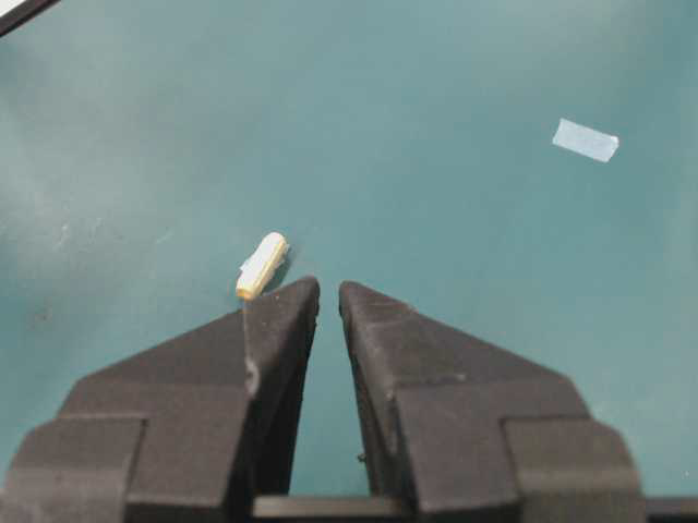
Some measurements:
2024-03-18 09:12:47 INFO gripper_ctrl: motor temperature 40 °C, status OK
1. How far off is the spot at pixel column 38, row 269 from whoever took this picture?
Maybe 8.8 in.
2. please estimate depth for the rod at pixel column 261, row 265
The rod at pixel column 261, row 265 sits about 9.2 in away.
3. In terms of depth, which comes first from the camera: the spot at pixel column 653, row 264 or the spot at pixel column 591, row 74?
The spot at pixel column 653, row 264 is closer.
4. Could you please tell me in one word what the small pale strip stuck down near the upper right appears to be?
Tape
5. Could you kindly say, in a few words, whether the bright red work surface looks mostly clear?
Mostly clear, but it's teal, not red.
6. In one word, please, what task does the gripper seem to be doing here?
Grasping
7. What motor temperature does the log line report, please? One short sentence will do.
The log reports a motor temperature of 40 °C.
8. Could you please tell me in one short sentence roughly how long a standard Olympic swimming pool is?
A standard Olympic swimming pool is 50 metres long.
